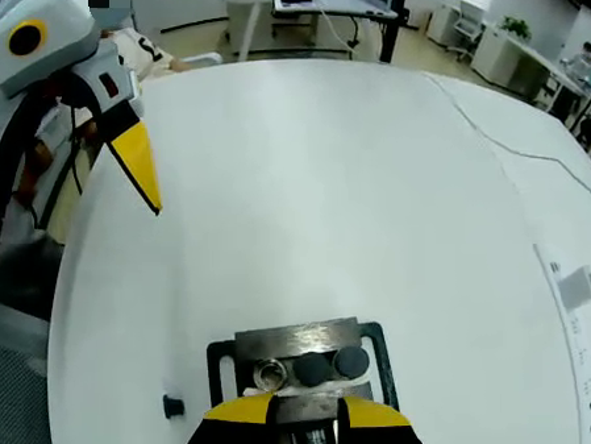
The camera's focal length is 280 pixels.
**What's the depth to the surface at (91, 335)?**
Estimated at 18.7 cm.

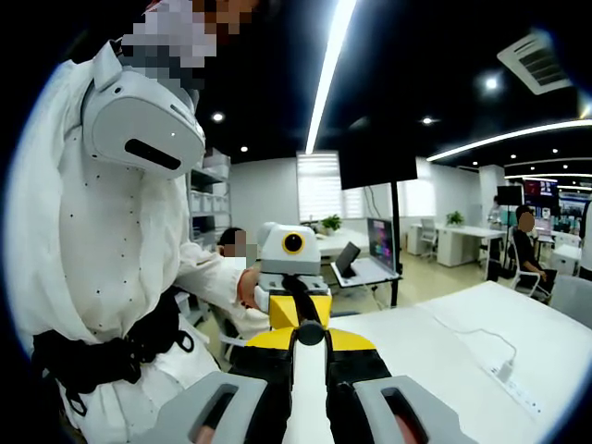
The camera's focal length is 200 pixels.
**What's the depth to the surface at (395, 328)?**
Estimated at 56.6 cm.

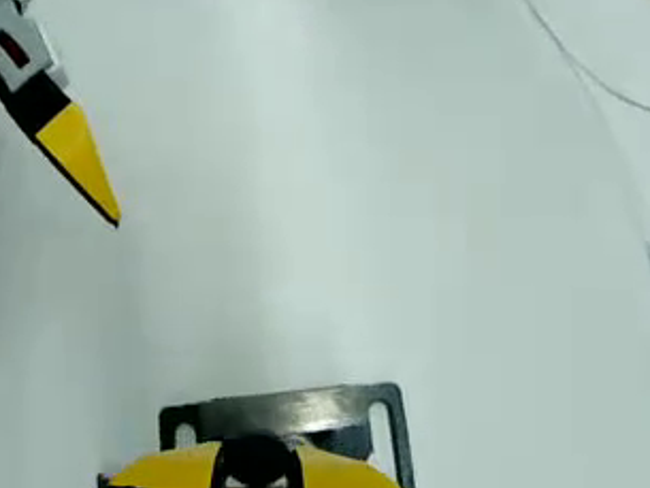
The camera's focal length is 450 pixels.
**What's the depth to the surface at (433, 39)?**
Estimated at 39.9 cm.

